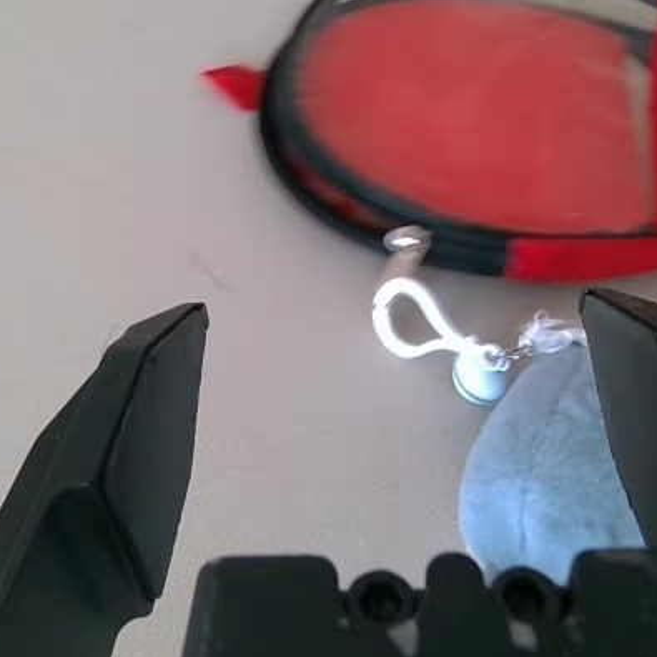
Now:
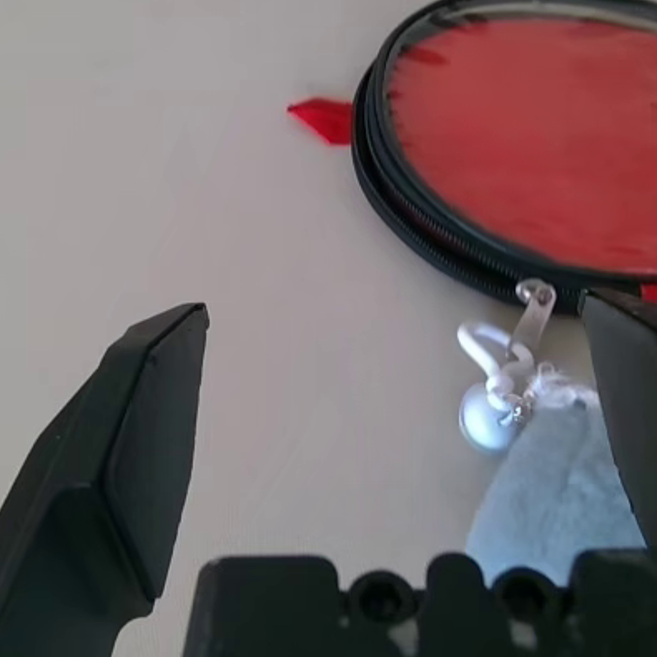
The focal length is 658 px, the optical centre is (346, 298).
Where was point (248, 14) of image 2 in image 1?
out of view
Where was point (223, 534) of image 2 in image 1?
hidden
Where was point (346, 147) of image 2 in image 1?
[256, 112]
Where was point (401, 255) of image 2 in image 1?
[295, 218]
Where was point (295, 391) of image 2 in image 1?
hidden
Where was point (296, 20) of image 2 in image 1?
out of view
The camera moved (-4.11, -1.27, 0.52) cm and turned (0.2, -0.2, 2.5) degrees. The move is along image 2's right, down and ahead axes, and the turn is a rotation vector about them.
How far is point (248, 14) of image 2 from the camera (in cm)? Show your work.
In image 1: out of view, so can't triangulate
Estimated depth ≈ 32.0 cm
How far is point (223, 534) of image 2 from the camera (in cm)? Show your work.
In image 1: hidden, so can't triangulate
Estimated depth ≈ 18.6 cm
